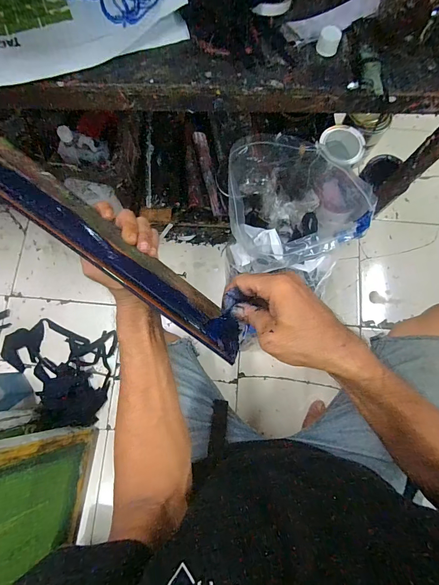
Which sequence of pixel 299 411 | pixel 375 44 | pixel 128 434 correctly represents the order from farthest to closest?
pixel 299 411, pixel 375 44, pixel 128 434

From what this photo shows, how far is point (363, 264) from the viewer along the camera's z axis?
32.83 inches

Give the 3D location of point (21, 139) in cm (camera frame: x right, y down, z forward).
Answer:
(-46.2, -35.7, 73.7)

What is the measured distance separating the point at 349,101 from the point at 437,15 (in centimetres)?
11.1

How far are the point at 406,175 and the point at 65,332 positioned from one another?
817mm

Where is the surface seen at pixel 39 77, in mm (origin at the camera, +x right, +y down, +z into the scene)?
(-224, -269, 394)

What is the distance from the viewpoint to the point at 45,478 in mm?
600

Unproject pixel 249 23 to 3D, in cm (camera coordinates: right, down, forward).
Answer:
(3.8, -33.6, 39.4)

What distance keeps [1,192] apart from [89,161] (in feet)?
1.447

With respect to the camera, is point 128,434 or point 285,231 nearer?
point 128,434

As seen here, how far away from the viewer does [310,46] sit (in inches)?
15.91

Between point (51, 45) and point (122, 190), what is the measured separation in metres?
0.378

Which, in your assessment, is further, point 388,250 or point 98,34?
point 388,250

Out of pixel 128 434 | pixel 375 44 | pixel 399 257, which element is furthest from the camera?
pixel 399 257

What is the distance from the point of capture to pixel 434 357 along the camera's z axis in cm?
49.9

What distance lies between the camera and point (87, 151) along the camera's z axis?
668 mm

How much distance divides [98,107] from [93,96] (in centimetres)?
1.5

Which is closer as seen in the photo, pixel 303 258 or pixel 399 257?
pixel 303 258

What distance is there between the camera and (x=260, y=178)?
0.645 m

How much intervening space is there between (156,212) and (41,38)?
16.61 inches

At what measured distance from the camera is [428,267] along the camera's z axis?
0.834 meters

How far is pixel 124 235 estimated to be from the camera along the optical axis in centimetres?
35.6

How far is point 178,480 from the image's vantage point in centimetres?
33.5
